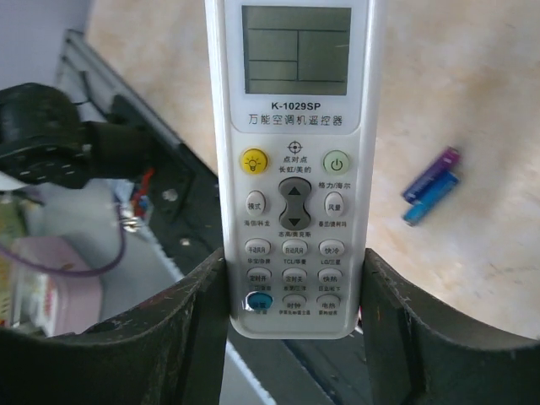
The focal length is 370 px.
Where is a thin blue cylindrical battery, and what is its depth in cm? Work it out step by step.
Pixel: (445, 181)
Endpoints: (406, 222), (453, 174)
Span in pixels = sqrt((453 - 406)^2 + (222 - 174)^2) = 67 px
Actual span ≈ 4.1 cm
Depth = focal length * actual span / span in pixels = 370 * 4.1 / 67 = 22.6 cm
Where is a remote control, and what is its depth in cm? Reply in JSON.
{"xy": [296, 48], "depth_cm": 9.8}
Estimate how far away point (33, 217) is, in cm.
69.8
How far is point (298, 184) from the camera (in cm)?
11.1
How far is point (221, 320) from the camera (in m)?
0.12
